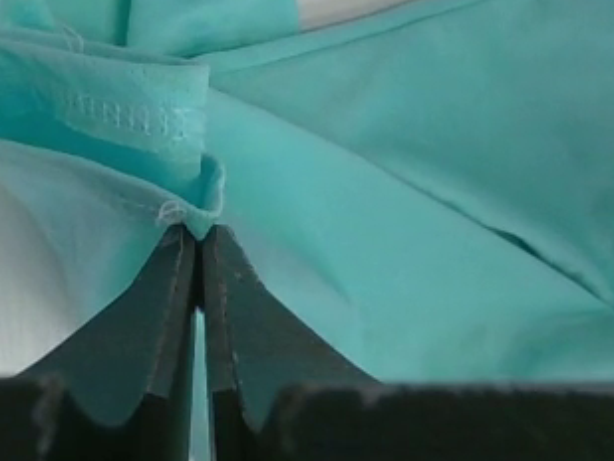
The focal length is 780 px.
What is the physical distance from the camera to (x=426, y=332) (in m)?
0.369

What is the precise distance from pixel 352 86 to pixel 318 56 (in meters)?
0.021

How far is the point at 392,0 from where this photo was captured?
352 millimetres

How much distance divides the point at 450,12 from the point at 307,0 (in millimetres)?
71

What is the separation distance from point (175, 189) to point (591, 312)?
31.6 centimetres

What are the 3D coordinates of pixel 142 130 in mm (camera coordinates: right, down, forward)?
(-32, -20, 150)

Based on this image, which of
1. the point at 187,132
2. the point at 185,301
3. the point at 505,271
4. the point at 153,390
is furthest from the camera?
the point at 505,271

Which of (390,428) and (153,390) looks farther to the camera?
(153,390)

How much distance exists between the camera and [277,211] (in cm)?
31.7

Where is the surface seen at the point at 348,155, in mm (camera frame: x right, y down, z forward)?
(17, -31, 326)

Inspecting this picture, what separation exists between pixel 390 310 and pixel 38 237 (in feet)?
0.519

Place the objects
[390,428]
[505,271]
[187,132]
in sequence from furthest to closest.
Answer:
[505,271], [187,132], [390,428]

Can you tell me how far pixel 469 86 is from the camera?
1.210ft

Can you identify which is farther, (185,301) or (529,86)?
(529,86)

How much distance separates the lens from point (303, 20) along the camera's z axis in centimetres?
32.9

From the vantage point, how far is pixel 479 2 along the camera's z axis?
365 millimetres

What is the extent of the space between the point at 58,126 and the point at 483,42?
25.0cm

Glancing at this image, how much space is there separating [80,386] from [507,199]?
330mm

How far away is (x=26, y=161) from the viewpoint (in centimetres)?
17.2

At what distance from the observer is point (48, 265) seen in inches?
11.17

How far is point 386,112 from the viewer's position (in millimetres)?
344

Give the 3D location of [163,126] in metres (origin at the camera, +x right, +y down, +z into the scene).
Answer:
(-0.027, -0.020, 0.146)

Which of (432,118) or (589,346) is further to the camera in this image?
(589,346)
